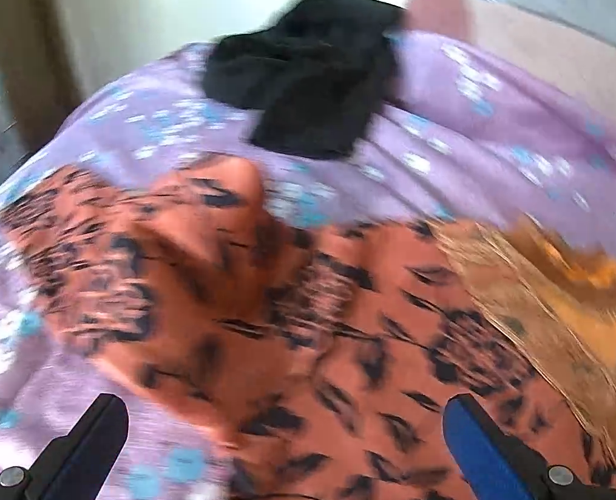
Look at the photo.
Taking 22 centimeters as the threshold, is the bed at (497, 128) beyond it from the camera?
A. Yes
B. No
A. Yes

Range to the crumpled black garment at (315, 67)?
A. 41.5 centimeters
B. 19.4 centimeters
A. 41.5 centimeters

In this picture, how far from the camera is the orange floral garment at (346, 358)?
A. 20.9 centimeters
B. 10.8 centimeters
A. 20.9 centimeters

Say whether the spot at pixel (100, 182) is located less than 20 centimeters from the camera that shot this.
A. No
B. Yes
A. No

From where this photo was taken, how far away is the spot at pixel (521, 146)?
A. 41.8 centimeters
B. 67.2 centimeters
A. 41.8 centimeters

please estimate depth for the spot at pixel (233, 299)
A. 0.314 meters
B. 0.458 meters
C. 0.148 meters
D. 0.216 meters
D. 0.216 meters

